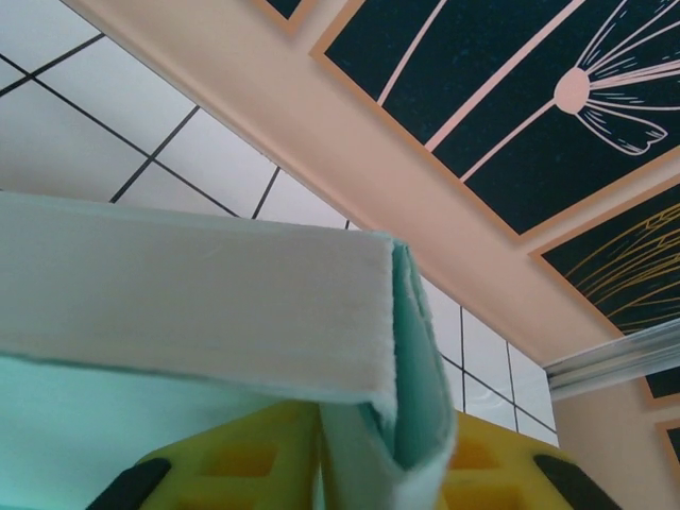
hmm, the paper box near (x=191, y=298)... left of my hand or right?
left
